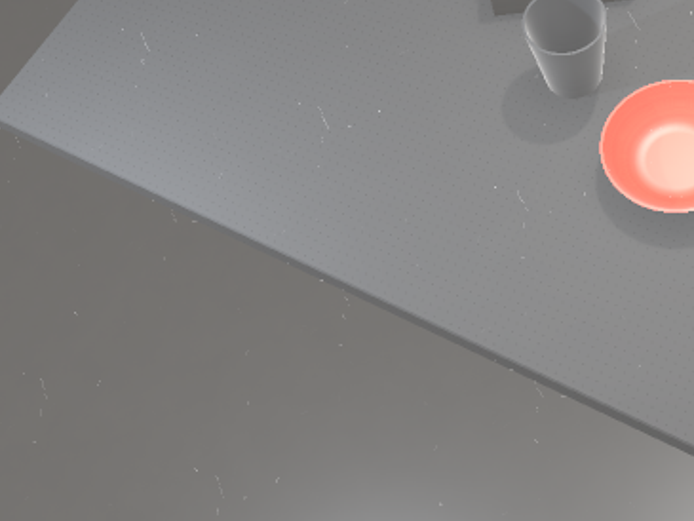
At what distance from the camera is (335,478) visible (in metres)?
2.325

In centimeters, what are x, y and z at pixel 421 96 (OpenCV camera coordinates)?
(8.2, -18.3, 152.5)

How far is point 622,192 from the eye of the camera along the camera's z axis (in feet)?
4.488

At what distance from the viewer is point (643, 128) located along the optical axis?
56.18 inches

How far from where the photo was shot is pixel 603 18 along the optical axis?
1399mm

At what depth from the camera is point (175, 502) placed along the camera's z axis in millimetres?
2378

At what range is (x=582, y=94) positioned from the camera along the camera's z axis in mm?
1468

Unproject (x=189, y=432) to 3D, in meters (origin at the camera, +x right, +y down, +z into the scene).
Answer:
(-0.267, 0.294, 2.431)

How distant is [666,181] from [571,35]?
7.95 inches

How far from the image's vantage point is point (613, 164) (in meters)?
1.400

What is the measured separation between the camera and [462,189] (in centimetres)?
145.8
